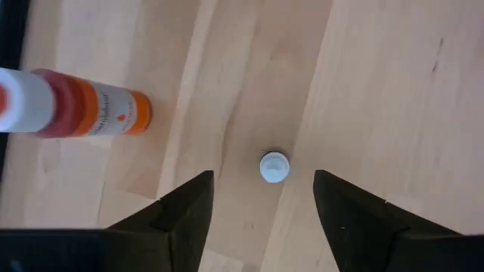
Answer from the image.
Operator: Looking from the camera, where would a wedge on the orange bottle at column 83, row 109 stop it from drifting sideways into the small bottle at column 275, row 166, left or right?
Robot: Right
Operator: If a laser pointer's dot moved from the small bottle at column 275, row 166 to the orange bottle at column 83, row 109 on a screen displaying this picture, would it travel right or left?
Robot: Left
Operator: Scanning the photo bottom row first and moving up, which gets encountered earlier, the orange bottle at column 83, row 109 or the small bottle at column 275, row 166?
Robot: The small bottle
